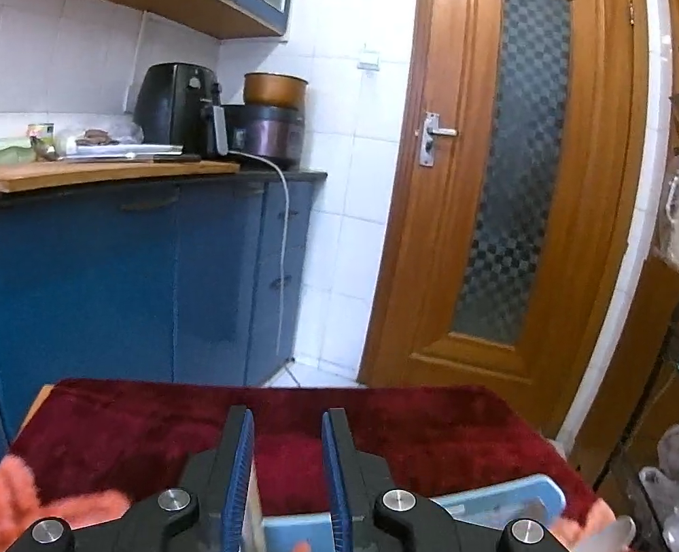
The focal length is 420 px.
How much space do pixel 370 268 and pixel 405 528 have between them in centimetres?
149.2

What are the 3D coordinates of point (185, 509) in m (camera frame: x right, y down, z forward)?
(-0.029, 0.045, 0.068)

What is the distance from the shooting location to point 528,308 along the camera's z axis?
137.6cm

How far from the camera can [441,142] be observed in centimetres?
129.2

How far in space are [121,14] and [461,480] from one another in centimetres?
144.6

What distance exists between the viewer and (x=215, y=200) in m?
0.950

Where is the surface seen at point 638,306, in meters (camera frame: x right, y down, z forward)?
(0.989, 0.074, 1.122)

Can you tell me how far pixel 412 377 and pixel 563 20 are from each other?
4.675ft

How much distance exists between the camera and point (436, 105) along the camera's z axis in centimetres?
126.8

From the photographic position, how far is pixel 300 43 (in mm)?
1435

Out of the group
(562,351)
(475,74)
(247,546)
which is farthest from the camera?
(562,351)

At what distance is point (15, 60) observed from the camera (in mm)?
727

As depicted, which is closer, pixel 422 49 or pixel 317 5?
pixel 422 49

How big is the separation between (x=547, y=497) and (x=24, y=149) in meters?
1.093

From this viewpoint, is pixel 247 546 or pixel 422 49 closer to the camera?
pixel 247 546

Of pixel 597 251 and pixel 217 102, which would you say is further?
pixel 597 251

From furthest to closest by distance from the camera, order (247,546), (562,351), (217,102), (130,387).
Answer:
(562,351), (217,102), (130,387), (247,546)

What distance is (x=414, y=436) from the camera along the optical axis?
41.3 cm

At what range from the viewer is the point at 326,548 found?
178 millimetres

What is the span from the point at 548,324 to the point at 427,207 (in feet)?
1.959

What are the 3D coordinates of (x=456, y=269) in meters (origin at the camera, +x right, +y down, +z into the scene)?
(0.398, -0.026, 1.393)

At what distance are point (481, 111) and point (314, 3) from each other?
75.7 centimetres

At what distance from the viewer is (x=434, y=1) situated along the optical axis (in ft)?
3.852
